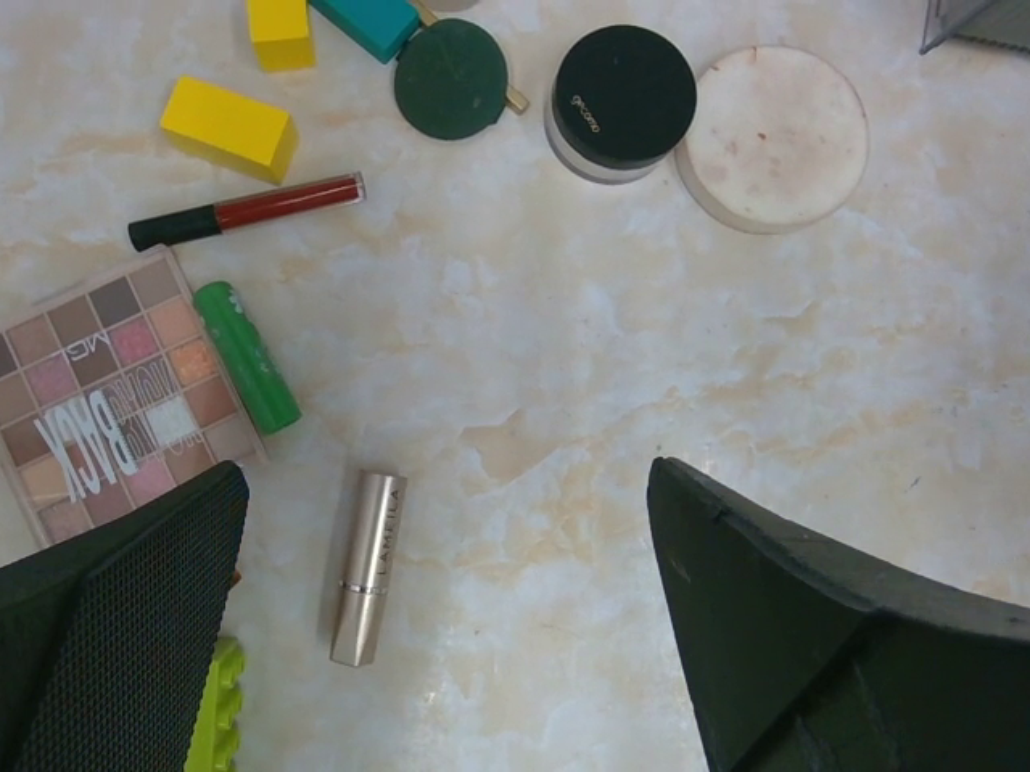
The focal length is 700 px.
**Question:** What's the actual width across the beige disc @ (773, 151)? Give it in cm.
**Answer:** 8.2 cm

**Question:** Roughly how far is the black compact @ (622, 103) from the green disc @ (451, 79) in the actual scene? Give it in cm.
**Answer:** 7.7 cm

